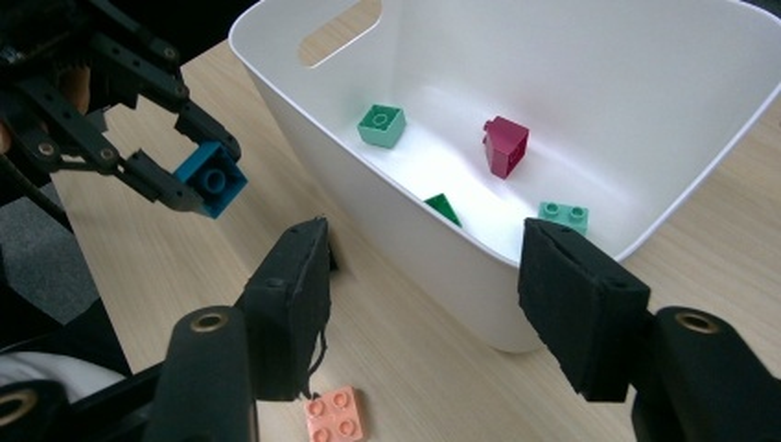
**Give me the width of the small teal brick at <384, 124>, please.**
I'd put it at 3.8 centimetres.

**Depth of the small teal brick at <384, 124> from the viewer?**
35.7 centimetres, roughly.

